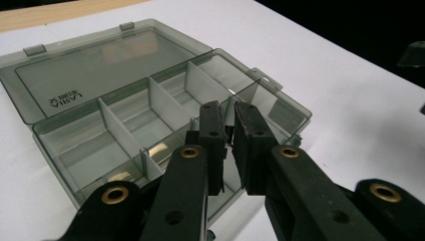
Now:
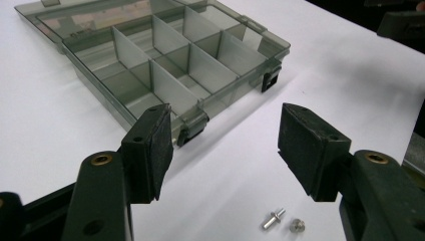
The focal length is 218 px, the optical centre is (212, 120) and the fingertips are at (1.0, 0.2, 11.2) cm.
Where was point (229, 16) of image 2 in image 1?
[237, 70]
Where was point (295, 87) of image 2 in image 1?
[314, 158]
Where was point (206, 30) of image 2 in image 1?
[212, 91]
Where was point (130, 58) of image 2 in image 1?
[121, 136]
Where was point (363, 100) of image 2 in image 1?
[394, 173]
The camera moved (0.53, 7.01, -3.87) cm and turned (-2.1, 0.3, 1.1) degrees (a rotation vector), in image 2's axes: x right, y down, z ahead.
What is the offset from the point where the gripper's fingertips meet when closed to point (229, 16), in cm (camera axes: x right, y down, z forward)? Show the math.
In image 1: (237, 70)
Lens distortion: small
With the camera's turn undone = (237, 70) rotated by (2.1, -0.3, -1.1) degrees = (235, 61)
Parallax in y = 61 - 16 = 45 px
Pixels from centre = 61 - 120 = -59 px
Depth = (focal length · move down - pixels from centre · move ahead) / parallax = (218 · 7.01 - (-59) · (-3.87)) / 45 = (1528.18 - 228.33) / 45 = 1299.85 / 45 = 28.9 cm
Right of the camera = (x - centre x) · depth / focal length = (229 - 212) · 28.9 / 218 = 2.3 cm
Down from the camera = (y - centre y) · depth / focal length = (16 - 120) · 28.9 / 218 = -13.8 cm
Offset = (right, down, depth) - fingertips = (2.3, -13.8, 28.9) - (1.0, 0.2, 11.2) = (1.3, -14.0, 17.7) cm
Between the fingers? no
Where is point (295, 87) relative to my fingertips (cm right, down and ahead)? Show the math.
In image 1: (314, 158)
Lens distortion: small
With the camera's turn undone = (314, 158) rotated by (2.1, -0.3, -1.1) degrees = (313, 148)
Parallax in y = 148 - 87 = 61 px
Pixels from centre = 148 - 120 = 28 px
Depth = (focal length · move down - pixels from centre · move ahead) / parallax = (218 · 7.01 - 28 · (-3.87)) / 61 = (1528.18 - (-108.36)) / 61 = 1636.54 / 61 = 26.8 cm
Right of the camera = (x - centre x) · depth / focal length = (295 - 212) · 26.8 / 218 = 10.2 cm
Down from the camera = (y - centre y) · depth / focal length = (87 - 120) · 26.8 / 218 = -4.1 cm
Offset = (right, down, depth) - fingertips = (10.2, -4.1, 26.8) - (1.0, 0.2, 11.2) = (9.2, -4.3, 15.6) cm
Between the fingers? no
